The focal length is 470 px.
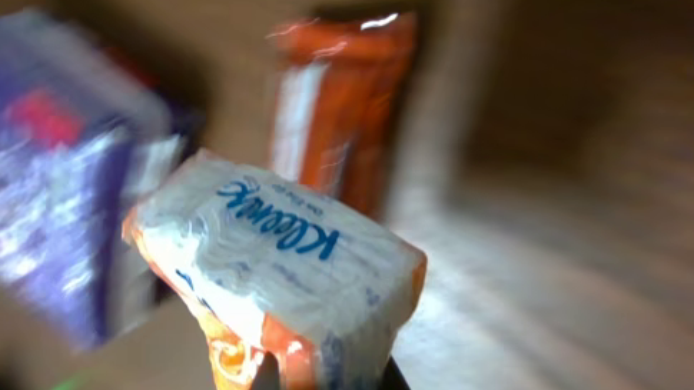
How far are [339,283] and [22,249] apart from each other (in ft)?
0.69

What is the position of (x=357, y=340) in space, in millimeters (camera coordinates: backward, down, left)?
(-71, 23, -1)

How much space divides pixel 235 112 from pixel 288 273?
0.446ft

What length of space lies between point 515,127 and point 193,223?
0.10 meters

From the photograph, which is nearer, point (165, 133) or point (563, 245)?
point (563, 245)

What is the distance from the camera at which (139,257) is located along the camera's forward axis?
0.22 m

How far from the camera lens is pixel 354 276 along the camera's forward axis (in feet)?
0.26

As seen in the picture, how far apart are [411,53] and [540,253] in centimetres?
7.6

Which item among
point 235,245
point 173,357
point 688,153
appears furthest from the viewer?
point 173,357

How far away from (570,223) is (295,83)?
96 millimetres

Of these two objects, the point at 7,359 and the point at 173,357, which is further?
the point at 7,359

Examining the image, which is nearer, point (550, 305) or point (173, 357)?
point (550, 305)

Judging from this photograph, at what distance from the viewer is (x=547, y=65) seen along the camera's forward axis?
0.14m

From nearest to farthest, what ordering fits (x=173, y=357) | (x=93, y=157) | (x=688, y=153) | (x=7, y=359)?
1. (x=688, y=153)
2. (x=93, y=157)
3. (x=173, y=357)
4. (x=7, y=359)

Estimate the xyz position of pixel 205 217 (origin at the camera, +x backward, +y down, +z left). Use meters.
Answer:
(-0.090, 0.005, 0.028)

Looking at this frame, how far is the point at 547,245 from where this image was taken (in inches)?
5.81

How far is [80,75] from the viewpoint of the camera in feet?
0.66

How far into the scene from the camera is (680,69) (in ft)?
0.40

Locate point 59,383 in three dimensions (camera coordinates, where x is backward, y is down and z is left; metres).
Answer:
(-0.387, 0.168, 0.255)

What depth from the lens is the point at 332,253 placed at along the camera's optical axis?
0.08 meters

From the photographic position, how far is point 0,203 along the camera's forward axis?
211 mm

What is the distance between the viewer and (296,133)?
159 mm

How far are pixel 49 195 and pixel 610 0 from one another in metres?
0.21
